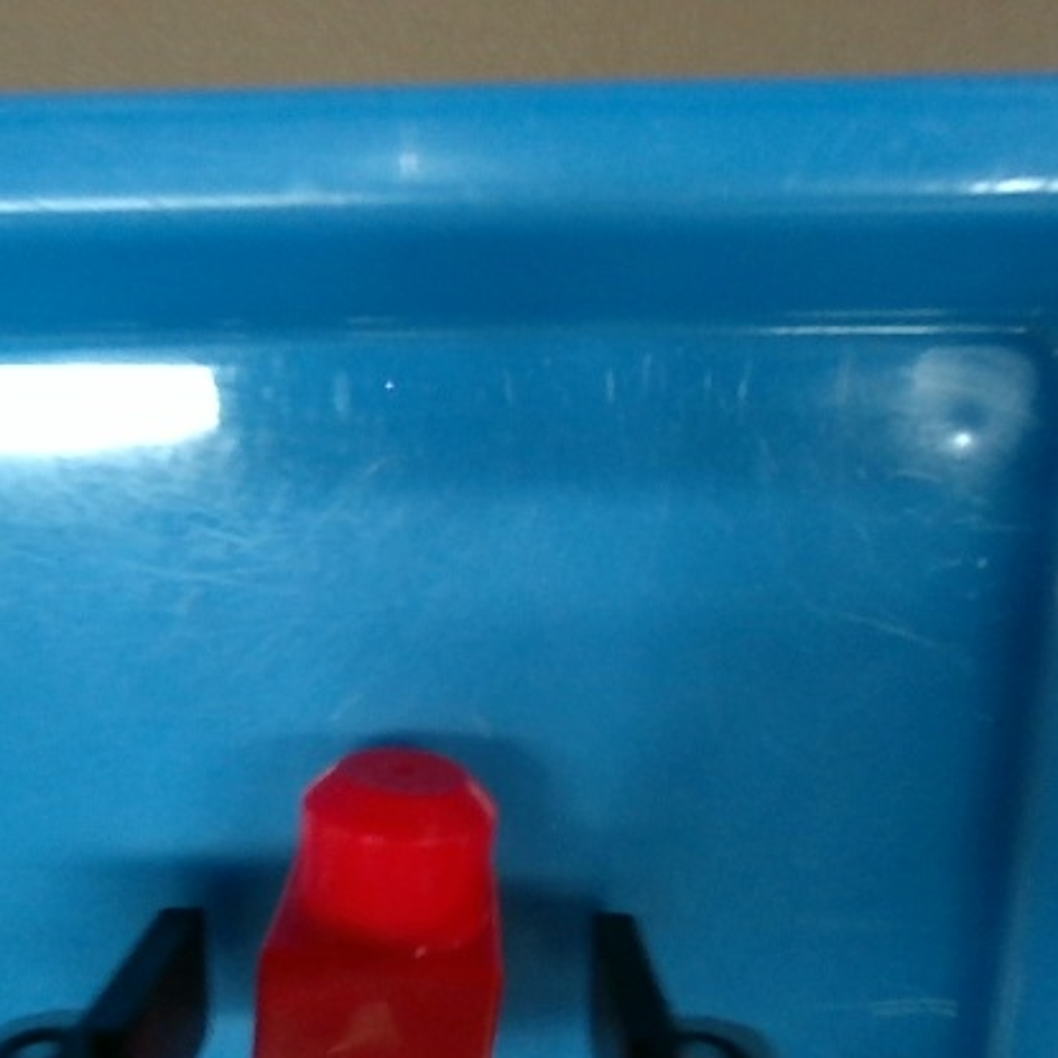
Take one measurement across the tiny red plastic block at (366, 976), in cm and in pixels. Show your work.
Actual size ~ 3.1 cm
Edge pixels: (259, 965), (500, 990)
Apparent size = sqrt((500 - 259)**2 + (990 - 965)**2) = 242 px
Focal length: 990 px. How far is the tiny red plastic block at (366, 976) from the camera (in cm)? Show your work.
Distance from the camera = focal length * actual size / apparent size = 990 * 3.1 / 242 = 12.7 cm
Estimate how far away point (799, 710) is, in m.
0.146
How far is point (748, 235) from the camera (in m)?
0.107
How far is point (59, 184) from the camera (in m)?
0.100
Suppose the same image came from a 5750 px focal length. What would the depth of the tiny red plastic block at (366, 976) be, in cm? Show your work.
Distance from the camera = focal length * actual size / apparent size = 5750 * 3.1 / 242 = 73.7 cm
